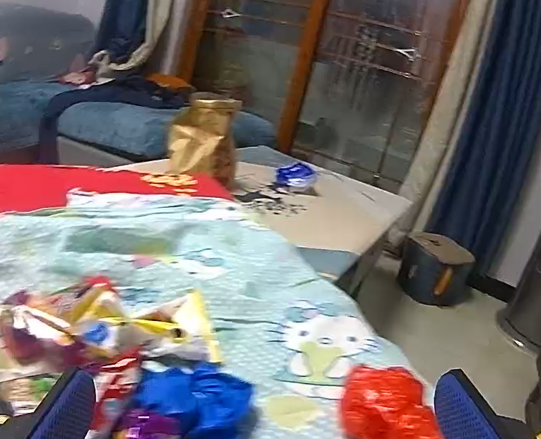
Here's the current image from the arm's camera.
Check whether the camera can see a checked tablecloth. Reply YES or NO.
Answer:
NO
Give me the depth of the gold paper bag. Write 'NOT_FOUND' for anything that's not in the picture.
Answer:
About 41.9 inches
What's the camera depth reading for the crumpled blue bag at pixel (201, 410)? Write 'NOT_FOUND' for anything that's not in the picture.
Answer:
About 8.9 inches
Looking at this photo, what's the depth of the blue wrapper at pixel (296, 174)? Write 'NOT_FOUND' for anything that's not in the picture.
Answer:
About 53.1 inches
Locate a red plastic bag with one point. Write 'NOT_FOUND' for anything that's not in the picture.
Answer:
(400, 430)
